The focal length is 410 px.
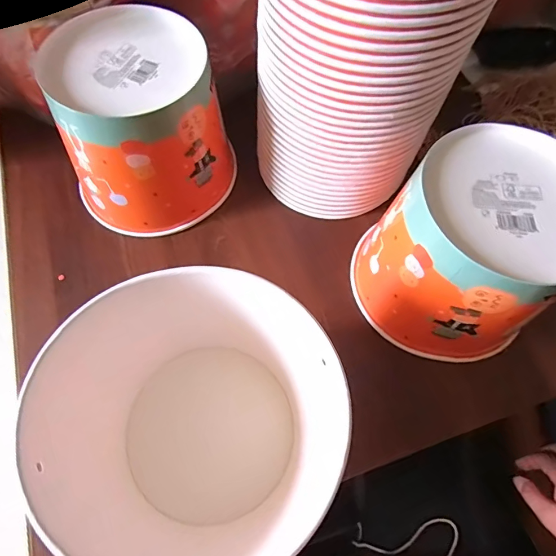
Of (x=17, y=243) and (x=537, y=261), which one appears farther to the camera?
(x=17, y=243)

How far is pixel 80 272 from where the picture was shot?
0.386m

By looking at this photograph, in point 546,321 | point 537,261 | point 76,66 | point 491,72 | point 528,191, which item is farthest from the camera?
point 491,72

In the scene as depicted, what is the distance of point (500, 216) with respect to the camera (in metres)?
0.279

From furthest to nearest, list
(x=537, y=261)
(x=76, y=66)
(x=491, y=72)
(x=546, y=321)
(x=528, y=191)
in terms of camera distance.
(x=491, y=72) → (x=546, y=321) → (x=76, y=66) → (x=528, y=191) → (x=537, y=261)

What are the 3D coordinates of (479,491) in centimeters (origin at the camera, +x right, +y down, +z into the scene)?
(26.6, 28.2, 54.2)

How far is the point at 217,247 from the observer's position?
40.0cm

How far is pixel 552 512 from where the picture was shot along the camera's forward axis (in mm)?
438

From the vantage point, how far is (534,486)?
465 mm

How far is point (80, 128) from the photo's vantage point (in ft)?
0.994

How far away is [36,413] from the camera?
0.673 feet

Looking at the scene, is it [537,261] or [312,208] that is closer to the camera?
[537,261]

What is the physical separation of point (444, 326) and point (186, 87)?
10.68 inches

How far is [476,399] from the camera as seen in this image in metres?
0.348

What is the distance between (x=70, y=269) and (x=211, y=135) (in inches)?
7.31

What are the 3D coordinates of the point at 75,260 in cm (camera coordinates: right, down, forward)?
(-19.6, -1.7, 39.0)

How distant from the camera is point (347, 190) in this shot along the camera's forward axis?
385 millimetres

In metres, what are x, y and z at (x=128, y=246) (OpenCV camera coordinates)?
(-0.147, -0.031, 0.397)

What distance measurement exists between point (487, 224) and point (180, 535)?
27.7 cm

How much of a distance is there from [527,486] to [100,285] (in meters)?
0.517

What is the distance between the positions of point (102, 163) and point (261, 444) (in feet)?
0.848

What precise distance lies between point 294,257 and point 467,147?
17.5 cm

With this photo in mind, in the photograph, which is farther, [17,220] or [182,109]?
[17,220]
